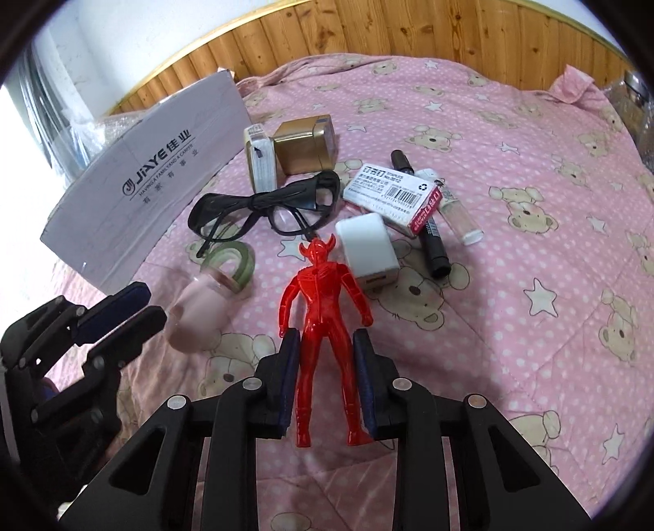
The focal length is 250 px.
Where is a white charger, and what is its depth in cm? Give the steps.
Position in the image: (369, 248)
Endpoints: (344, 259), (391, 242)
Apparent size = sqrt((391 - 344)**2 + (259 - 242)**2) = 50 px
Real size ~ 3.0 cm
Distance = focal length * real size / apparent size = 250 * 3.0 / 50 = 15.0 cm
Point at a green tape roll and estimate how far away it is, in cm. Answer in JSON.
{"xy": [230, 262], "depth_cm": 19.4}
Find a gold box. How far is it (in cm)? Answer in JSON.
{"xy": [303, 142], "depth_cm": 21.0}
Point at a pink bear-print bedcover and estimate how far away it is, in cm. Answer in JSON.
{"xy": [510, 327], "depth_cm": 11.5}
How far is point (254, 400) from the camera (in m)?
0.07
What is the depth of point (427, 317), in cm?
13.4
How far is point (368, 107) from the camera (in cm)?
30.9
